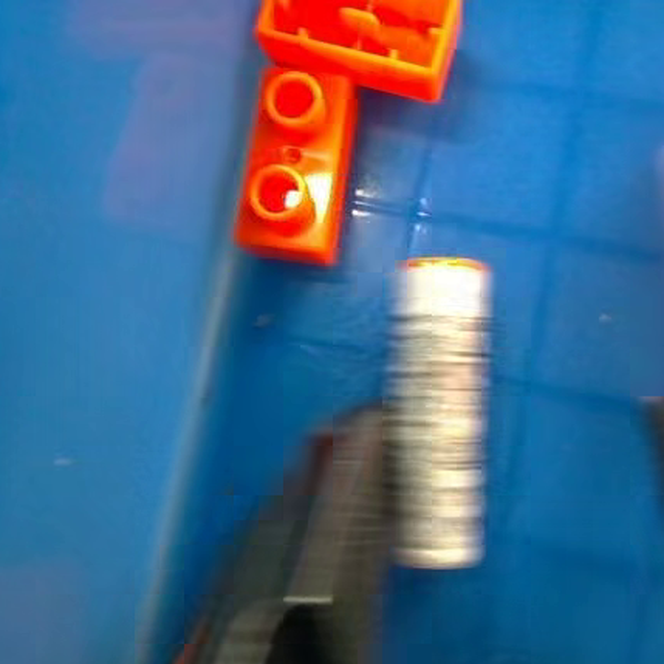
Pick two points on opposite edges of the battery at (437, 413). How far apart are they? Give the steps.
True size: about 5.4 cm
Endpoints: (433, 567), (442, 259)
Size in pixels = sqrt((442 - 433)^2 + (567 - 259)^2) = 308 px
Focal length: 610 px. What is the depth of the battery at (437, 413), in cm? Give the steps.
Distance = focal length * true size / size in pixels = 610 * 5.4 / 308 = 10.7 cm
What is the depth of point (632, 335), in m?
0.12
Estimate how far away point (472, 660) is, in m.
0.11
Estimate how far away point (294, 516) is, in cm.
7.2
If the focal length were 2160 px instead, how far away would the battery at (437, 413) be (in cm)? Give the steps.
Distance = focal length * true size / size in pixels = 2160 * 5.4 / 308 = 37.9 cm
